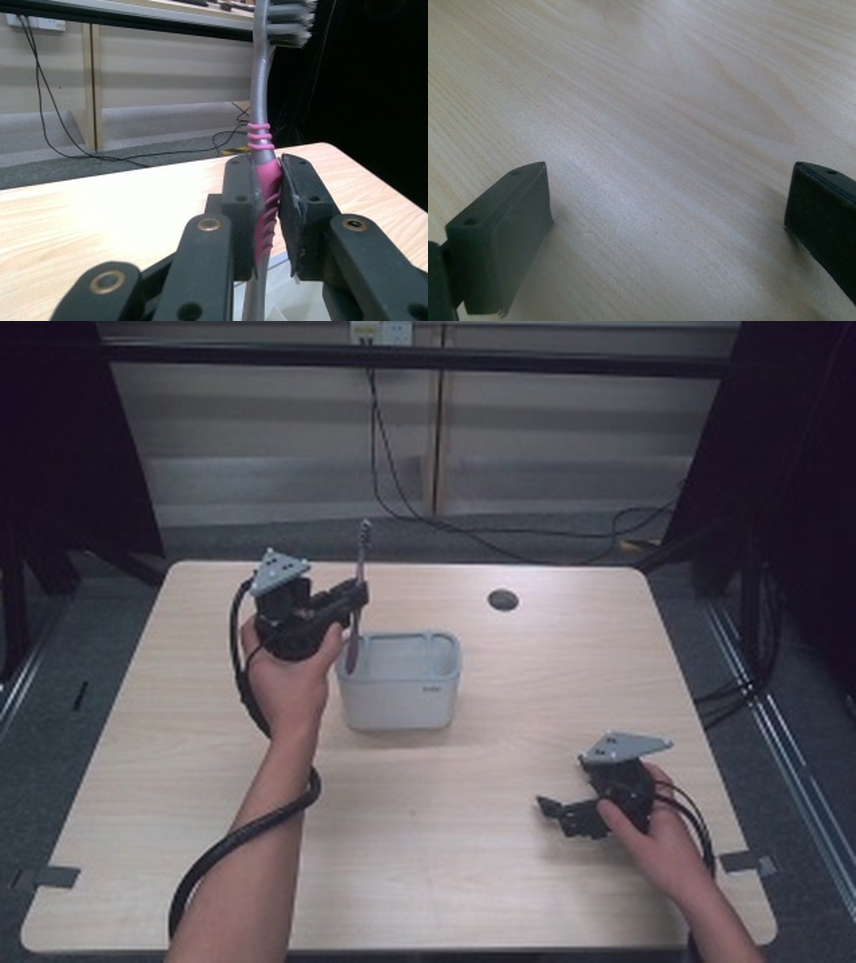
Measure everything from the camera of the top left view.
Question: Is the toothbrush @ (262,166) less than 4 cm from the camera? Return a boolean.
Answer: False

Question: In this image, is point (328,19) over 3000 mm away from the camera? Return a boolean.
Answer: False

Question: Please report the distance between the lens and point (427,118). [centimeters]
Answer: 98.2 cm

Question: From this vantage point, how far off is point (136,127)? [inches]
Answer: 66.0 in

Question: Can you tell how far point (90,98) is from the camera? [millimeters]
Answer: 1331 mm

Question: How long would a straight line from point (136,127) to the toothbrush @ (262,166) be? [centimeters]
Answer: 164.7 cm

